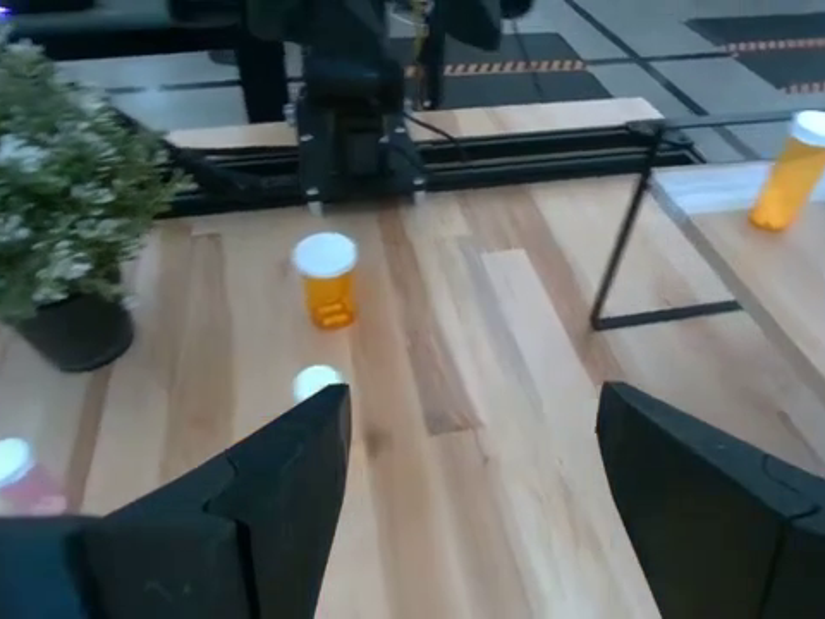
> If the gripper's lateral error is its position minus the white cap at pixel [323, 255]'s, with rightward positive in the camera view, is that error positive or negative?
Positive
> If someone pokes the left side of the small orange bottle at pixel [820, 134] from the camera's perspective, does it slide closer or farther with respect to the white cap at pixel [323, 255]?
Farther
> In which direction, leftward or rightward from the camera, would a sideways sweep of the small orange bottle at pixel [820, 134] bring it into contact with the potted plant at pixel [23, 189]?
Leftward
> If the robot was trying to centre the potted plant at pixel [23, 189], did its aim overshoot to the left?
No
